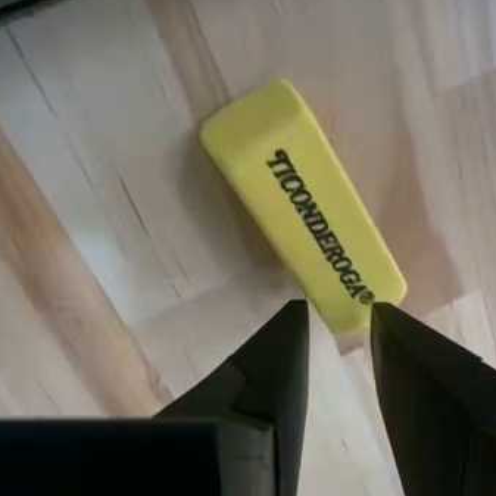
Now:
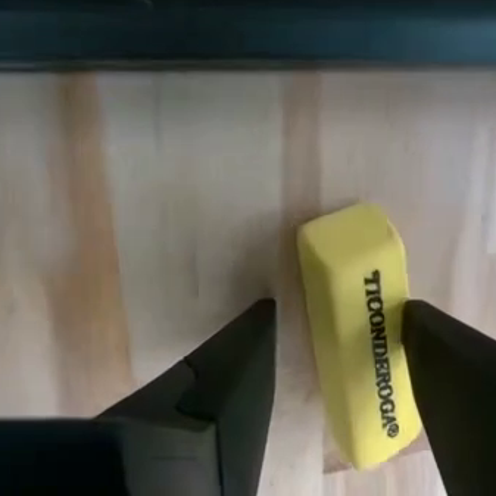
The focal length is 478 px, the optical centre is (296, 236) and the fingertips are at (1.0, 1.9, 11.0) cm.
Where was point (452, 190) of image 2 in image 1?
[375, 36]
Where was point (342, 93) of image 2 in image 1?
out of view
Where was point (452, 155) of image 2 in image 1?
out of view
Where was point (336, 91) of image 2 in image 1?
out of view
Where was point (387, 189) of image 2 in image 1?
[297, 58]
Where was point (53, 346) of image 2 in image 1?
[40, 314]
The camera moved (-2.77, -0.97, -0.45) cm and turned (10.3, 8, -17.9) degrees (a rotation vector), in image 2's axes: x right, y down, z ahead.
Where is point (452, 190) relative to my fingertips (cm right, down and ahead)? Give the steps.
In image 1: (375, 36)
Lens distortion: small
With the camera's turn undone = (375, 36) rotated by (-10.3, -8, 17.9) degrees = (347, 154)
Disparity in x = 347 - 452 = -105 px
Pixels from centre = 347 - 296 = 51 px
Depth = (focal length × move right - pixels from centre × move ahead) / disparity = (478 × (-2.77) - 51 × (-0.45)) / (-105) = (-1324.06 - (-22.95)) / (-105) = -1301.11 / (-105) = 12.4 cm
Right of the camera = (x - centre x) × depth / focal length = (452 - 296) × 12.4 / 478 = 4.0 cm
Down from the camera = (y - centre y) × depth / focal length = (190 - 236) × 12.4 / 478 = -1.2 cm
From the fingertips = (right, down, depth) - fingertips = (4.0, -1.2, 12.4) - (1.0, 1.9, 11.0) = (3.0, -3.1, 1.4) cm
Between the fingers? no
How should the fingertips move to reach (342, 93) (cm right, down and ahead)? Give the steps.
In image 1: out of view, so can't triangulate
Depth ≈ 10.8 cm
Right of the camera = (x - centre x) × depth / focal length = (342 - 296) × 10.8 / 478 = 1.0 cm
Down from the camera = (y - centre y) × depth / focal length = (93 - 236) × 10.8 / 478 = -3.2 cm
From the fingertips = (right, down, depth) - fingertips = (1.0, -3.2, 10.8) - (1.0, 1.9, 11.0) = (0.0, -5.1, -0.2) cm
Between the fingers? no
